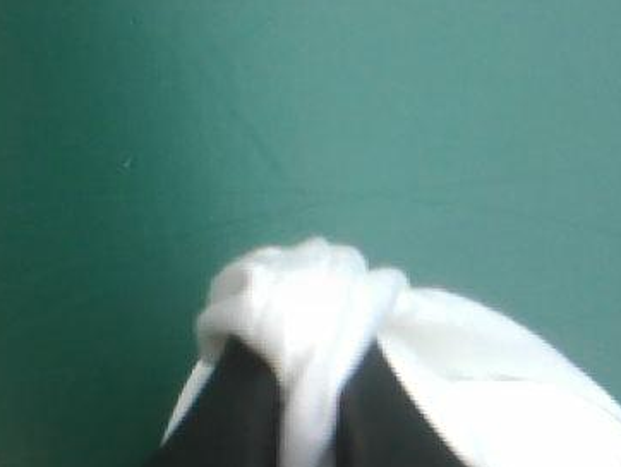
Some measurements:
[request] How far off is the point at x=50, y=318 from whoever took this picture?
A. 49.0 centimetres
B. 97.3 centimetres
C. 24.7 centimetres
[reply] C. 24.7 centimetres
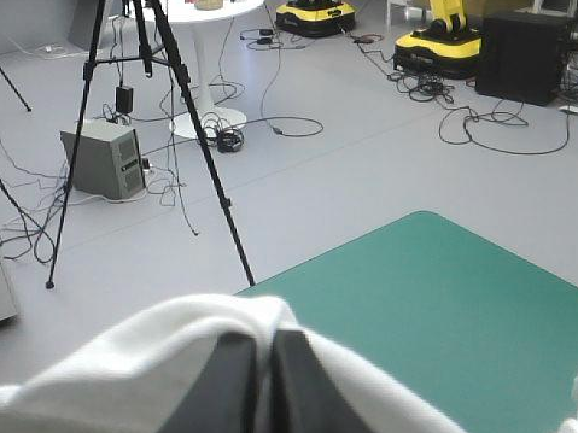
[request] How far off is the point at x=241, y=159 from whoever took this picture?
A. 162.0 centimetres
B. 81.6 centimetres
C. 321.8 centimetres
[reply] C. 321.8 centimetres
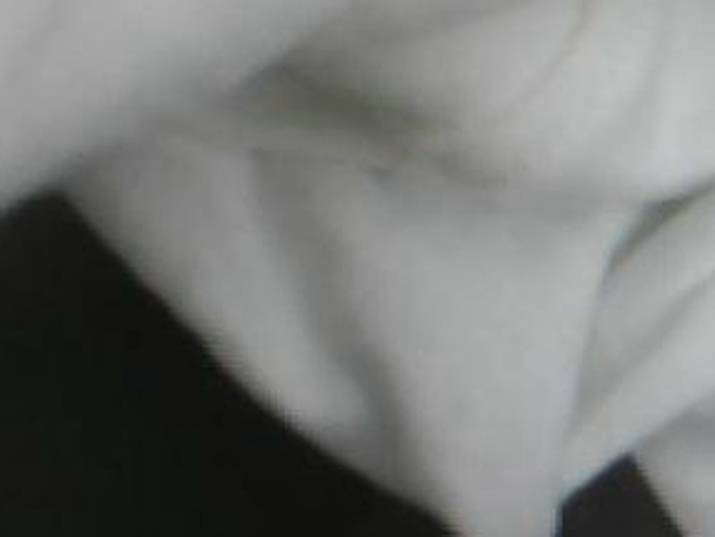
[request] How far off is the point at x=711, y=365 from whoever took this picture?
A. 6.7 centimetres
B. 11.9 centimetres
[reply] B. 11.9 centimetres
